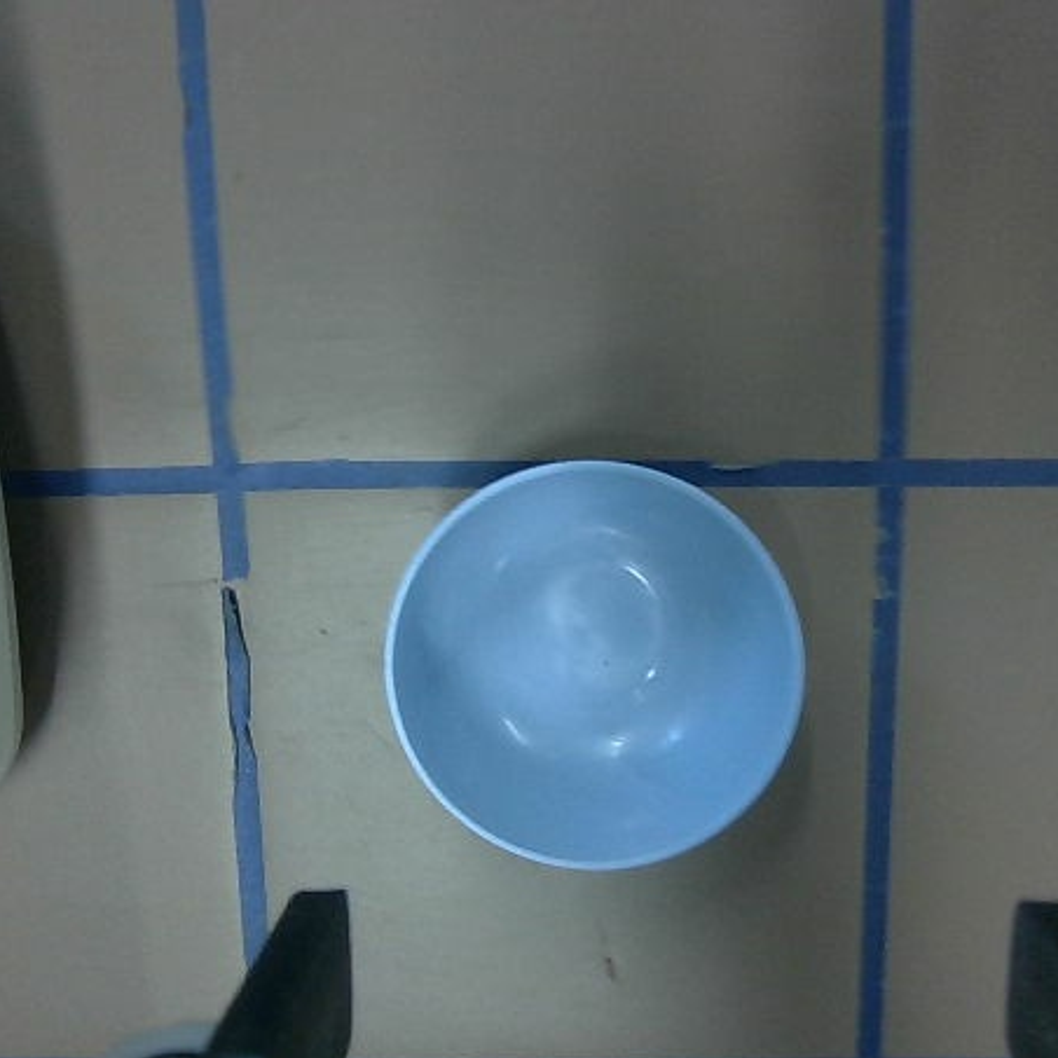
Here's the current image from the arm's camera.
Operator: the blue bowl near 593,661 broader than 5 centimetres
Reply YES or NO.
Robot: YES
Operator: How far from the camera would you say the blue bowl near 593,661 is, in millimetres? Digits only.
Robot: 406
